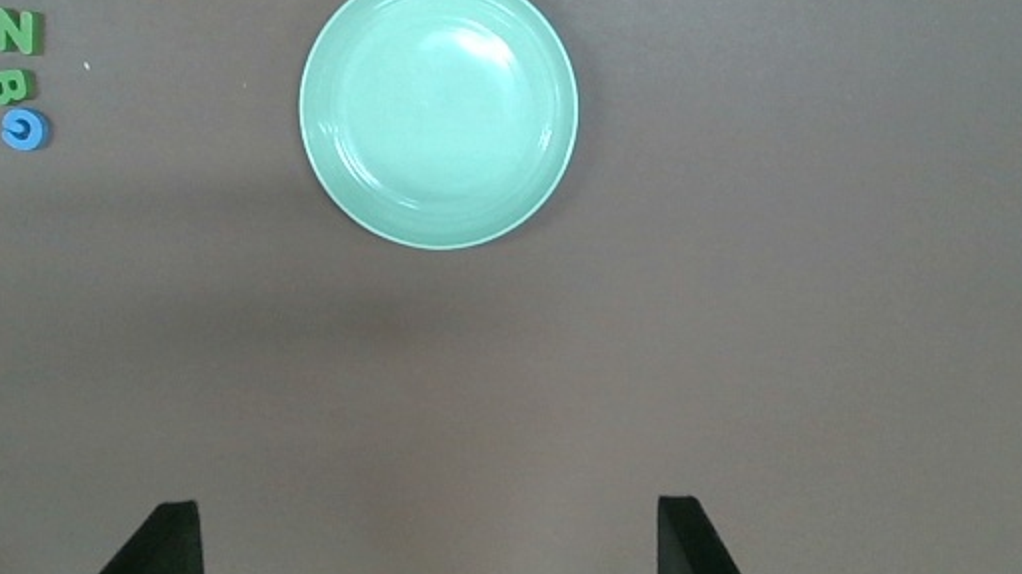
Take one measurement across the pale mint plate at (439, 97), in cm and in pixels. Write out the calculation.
Actual span ≈ 19.7 cm
Opposite edges: (301, 109), (577, 109)
Apparent span = 577 − 301 = 276 px
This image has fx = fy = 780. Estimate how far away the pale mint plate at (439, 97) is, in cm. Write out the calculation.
Depth = focal length × actual span ÷ apparent span = 780 × 19.7 ÷ 276 = 55.7 cm
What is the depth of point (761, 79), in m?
0.560
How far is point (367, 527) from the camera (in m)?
0.644
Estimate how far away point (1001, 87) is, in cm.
55.4
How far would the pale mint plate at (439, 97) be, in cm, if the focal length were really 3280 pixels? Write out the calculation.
Depth = focal length × actual span ÷ apparent span = 3280 × 19.7 ÷ 276 = 234.1 cm
